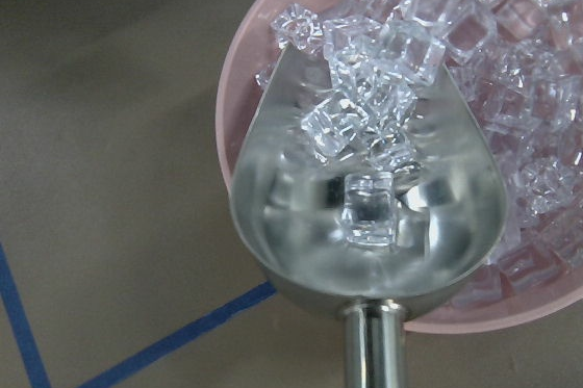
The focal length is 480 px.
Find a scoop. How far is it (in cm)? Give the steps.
Location: (285, 204)
Edges: (233, 219), (450, 295)
Span in the image = √((450 − 233)² + (295 − 219)²) = 230 px
True span ≈ 7.6 cm
Depth = focal length × true span / span in the image = 480 × 7.6 / 230 = 15.9 cm
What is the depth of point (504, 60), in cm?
23.8
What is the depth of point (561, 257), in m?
0.22
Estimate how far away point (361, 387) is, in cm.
13.1
